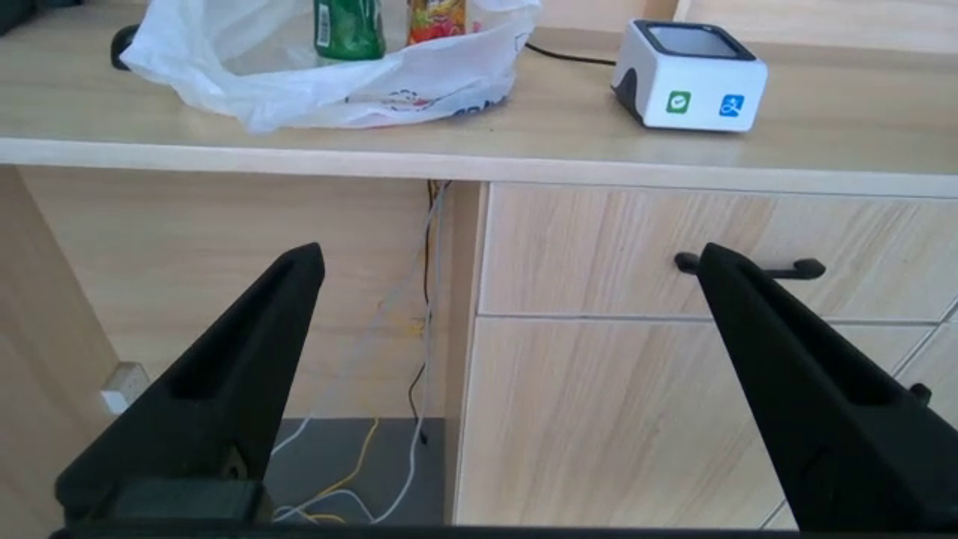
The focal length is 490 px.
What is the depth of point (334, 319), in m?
1.06
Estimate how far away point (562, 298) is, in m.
0.44
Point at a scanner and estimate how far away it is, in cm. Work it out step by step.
Location: (692, 75)
Edge pixels: (613, 70), (767, 83)
Span in pixels = √((767 - 613)² + (83 - 70)²) = 155 px
Actual span ≈ 13.2 cm
Distance = focal length · actual span / span in pixels = 490 · 13.2 / 155 = 41.7 cm
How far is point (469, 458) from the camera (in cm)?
58.4
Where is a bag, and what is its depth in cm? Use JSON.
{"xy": [300, 90], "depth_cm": 30.1}
